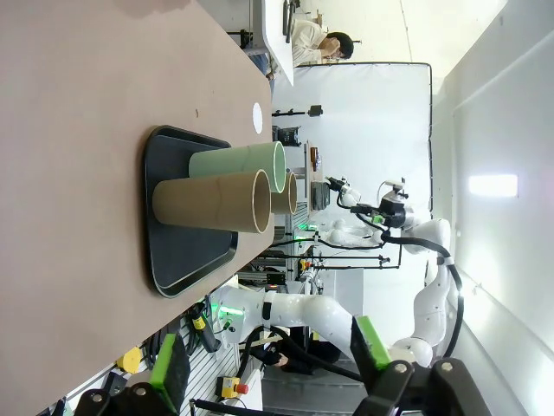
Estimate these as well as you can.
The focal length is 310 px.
In the comparison between the spot at x=448, y=118 and the spot at x=519, y=272, the closer to the camera is the spot at x=519, y=272.
The straight-line distance between the spot at x=325, y=128 and the spot at x=459, y=171 is 1.90 meters.
The segment joining the spot at x=474, y=305 and the spot at x=98, y=355 has a length of 3.62 meters.
Of the spot at x=488, y=381 and the spot at x=459, y=171, the shallower in depth is the spot at x=488, y=381.
